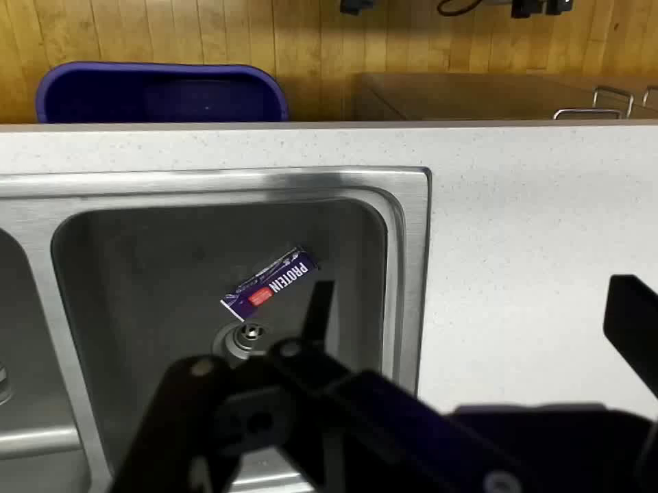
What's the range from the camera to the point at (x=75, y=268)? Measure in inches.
23.5in.
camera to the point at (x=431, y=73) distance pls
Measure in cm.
128.7cm.
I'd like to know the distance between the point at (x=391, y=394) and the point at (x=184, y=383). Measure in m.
0.043m.
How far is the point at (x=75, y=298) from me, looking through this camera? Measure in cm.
59.6cm.
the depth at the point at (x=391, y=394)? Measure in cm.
9.1cm.
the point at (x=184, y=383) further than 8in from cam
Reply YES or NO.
NO.
